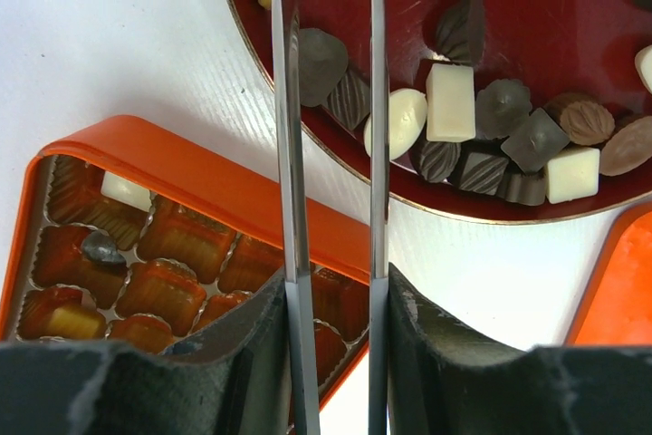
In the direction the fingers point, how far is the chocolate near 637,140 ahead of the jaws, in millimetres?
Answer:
Approx. 78 millimetres.
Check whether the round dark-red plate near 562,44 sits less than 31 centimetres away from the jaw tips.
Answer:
Yes.
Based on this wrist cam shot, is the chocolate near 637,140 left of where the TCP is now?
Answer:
No.
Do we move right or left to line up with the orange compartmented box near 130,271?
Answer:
Confirmed: left.
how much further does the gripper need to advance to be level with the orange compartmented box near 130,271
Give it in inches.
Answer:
1.2 inches along the approach axis.
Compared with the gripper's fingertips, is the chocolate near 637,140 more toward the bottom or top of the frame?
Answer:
The chocolate near 637,140 is closer to the top edge than the gripper's fingertips.
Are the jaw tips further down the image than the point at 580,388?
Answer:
No.
